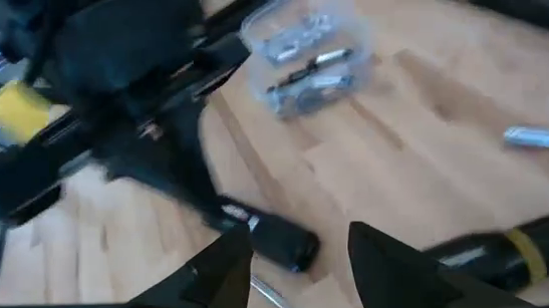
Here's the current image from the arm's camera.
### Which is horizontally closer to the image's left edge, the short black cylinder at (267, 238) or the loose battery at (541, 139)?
the short black cylinder

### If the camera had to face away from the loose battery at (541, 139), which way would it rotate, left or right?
left

